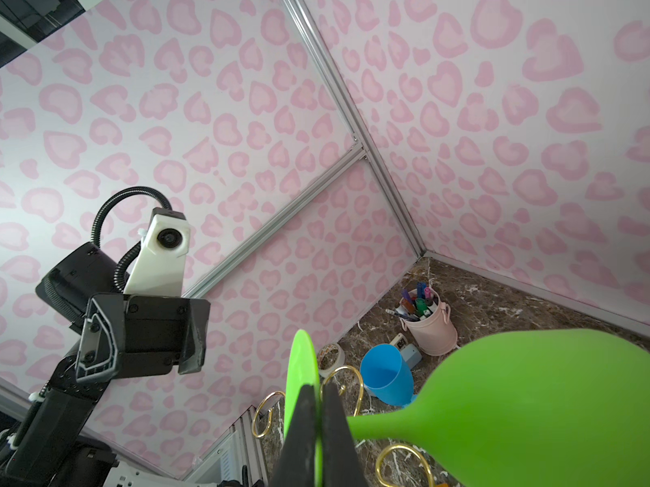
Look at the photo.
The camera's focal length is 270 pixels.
<question>Which one's nearer, the surface at (86, 106) or the surface at (97, 396)?</question>
<answer>The surface at (97, 396)</answer>
<question>Which one is closer up, the surface at (419, 471) or the surface at (432, 143)?</question>
<answer>The surface at (419, 471)</answer>
<question>Can you tell how far the surface at (159, 175) is from the camera? No need to be exact.</question>
<answer>63 cm</answer>
<question>What's the distance to the surface at (218, 49) from the camera position? No need to be exact.</question>
<answer>62 cm</answer>
<question>What's the camera's distance to the surface at (167, 189)? No need to be exact.</question>
<answer>64 cm</answer>
